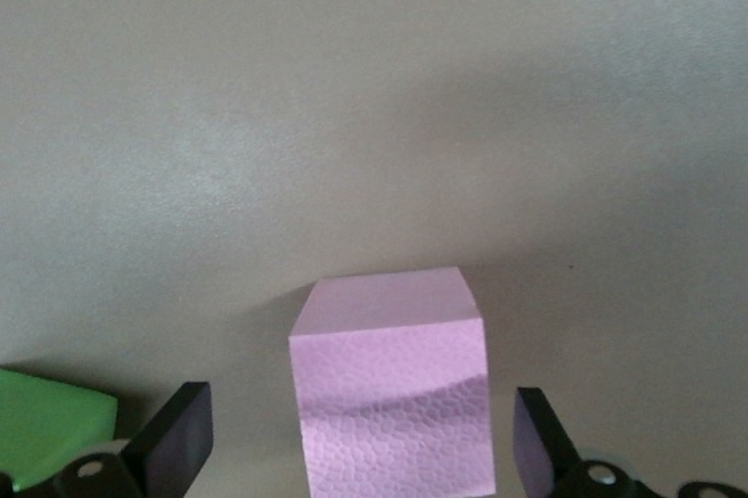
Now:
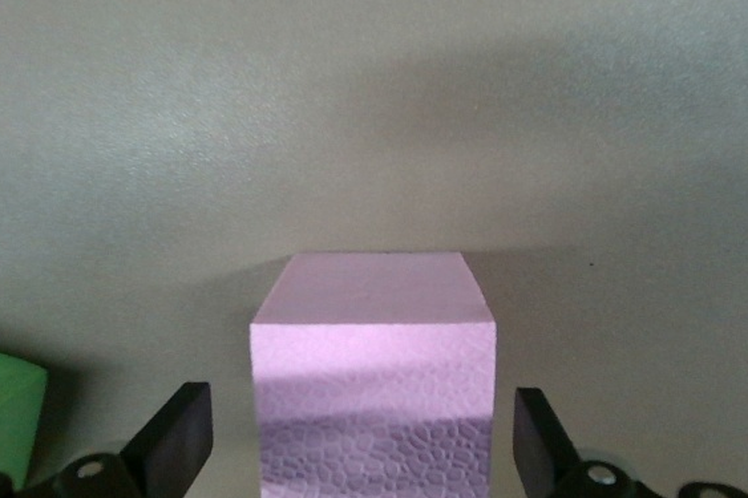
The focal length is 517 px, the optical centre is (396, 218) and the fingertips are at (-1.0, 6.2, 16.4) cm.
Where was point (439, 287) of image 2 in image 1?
[438, 295]
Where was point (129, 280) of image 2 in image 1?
[181, 315]
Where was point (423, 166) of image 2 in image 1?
[420, 195]
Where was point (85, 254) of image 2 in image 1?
[143, 296]
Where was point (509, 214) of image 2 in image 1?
[497, 229]
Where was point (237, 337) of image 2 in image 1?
[275, 356]
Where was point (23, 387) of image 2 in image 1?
[95, 413]
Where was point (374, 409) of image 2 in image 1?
[391, 398]
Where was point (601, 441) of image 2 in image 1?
[600, 438]
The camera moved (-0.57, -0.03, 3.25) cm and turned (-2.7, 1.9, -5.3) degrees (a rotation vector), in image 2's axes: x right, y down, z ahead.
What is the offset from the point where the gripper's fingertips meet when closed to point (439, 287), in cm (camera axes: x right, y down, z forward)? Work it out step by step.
In image 1: (438, 295)
Lens distortion: small
Corrected for the turn = (438, 295) rotated by (2.7, -1.9, 5.3) degrees = (414, 273)
Disparity in x = 414 - 439 = -25 px
Pixels from centre = 414 - 396 = 18 px
Depth = (focal length * move right - pixels from centre * move ahead) / disparity = (517 * (-0.57) - 18 * 3.25) / (-25) = (-294.69 - 58.5) / (-25) = -353.19 / (-25) = 14.1 cm
Right of the camera = (x - centre x) * depth / focal length = (439 - 396) * 14.1 / 517 = 1.2 cm
Down from the camera = (y - centre y) * depth / focal length = (287 - 218) * 14.1 / 517 = 1.9 cm
From the fingertips = (right, down, depth) - fingertips = (1.2, 1.9, 14.1) - (-1.0, 6.2, 16.4) = (2.2, -4.3, -2.3) cm
Would the fingertips close on that exact spot? no
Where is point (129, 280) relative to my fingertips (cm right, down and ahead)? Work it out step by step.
In image 1: (181, 315)
Lens distortion: small
Corrected for the turn = (181, 315) rotated by (2.7, -1.9, 5.3) degrees = (155, 270)
Disparity in x = 155 - 129 = 26 px
Pixels from centre = 155 - 396 = -241 px
Depth = (focal length * move right - pixels from centre * move ahead) / disparity = (517 * (-0.57) - (-241) * 3.25) / 26 = (-294.69 - (-783.25)) / 26 = 488.56 / 26 = 18.8 cm
Right of the camera = (x - centre x) * depth / focal length = (129 - 396) * 18.8 / 517 = -9.7 cm
Down from the camera = (y - centre y) * depth / focal length = (280 - 218) * 18.8 / 517 = 2.3 cm
From the fingertips = (right, down, depth) - fingertips = (-9.7, 2.3, 18.8) - (-1.0, 6.2, 16.4) = (-8.7, -3.9, 2.4) cm
Would the fingertips close on that exact spot? no
